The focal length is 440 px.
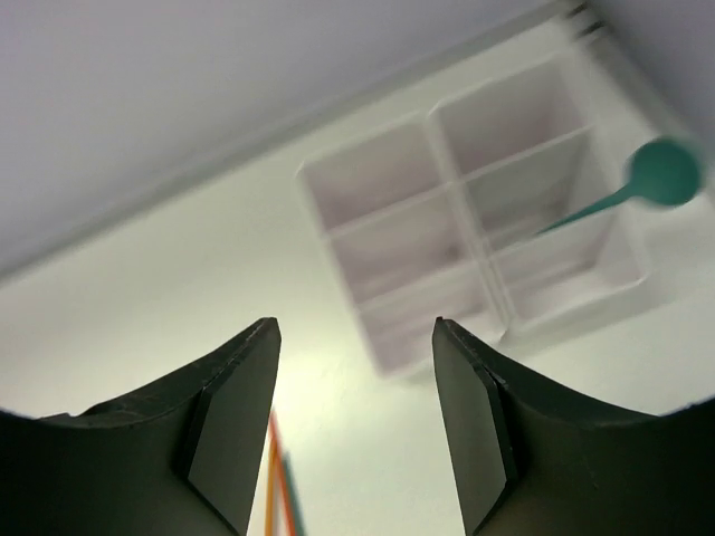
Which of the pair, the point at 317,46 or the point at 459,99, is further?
the point at 317,46

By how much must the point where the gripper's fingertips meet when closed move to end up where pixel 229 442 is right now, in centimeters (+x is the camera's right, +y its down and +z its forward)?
(-2.7, 1.7, -5.4)

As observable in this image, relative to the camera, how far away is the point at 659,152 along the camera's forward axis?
25.7 centimetres

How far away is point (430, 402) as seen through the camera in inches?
13.93

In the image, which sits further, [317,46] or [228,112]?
[228,112]

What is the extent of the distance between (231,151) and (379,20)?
20.6 cm

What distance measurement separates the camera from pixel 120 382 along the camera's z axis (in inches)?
16.71

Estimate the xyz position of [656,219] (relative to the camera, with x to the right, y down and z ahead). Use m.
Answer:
(0.249, -0.038, 0.358)

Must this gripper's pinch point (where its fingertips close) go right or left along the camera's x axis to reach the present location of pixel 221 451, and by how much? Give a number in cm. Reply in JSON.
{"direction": "left", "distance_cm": 2.7}

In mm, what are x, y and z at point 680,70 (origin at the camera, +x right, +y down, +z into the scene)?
(309, -184, 411)

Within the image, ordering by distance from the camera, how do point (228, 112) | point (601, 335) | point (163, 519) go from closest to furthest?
point (163, 519) < point (601, 335) < point (228, 112)

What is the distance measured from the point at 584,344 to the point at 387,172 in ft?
0.669

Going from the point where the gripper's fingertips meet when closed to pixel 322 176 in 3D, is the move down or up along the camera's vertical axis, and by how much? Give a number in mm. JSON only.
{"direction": "up", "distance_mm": 85}

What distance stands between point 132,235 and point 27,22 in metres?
0.212

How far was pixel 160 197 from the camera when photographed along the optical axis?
1.600ft

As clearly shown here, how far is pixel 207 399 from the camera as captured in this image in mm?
81

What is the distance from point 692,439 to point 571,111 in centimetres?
32.8

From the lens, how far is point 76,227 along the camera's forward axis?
1.653 feet

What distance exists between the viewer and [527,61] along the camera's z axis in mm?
432

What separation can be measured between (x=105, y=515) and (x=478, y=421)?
0.069 meters

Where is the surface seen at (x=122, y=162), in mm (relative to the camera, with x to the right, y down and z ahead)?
(-252, -113, 476)

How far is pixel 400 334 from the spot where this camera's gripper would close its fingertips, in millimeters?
232

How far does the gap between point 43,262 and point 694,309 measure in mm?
636

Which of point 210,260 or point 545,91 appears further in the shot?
point 210,260

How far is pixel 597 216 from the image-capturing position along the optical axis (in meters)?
0.292

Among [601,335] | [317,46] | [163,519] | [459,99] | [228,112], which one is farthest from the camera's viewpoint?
[228,112]

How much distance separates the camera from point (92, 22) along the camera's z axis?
342mm
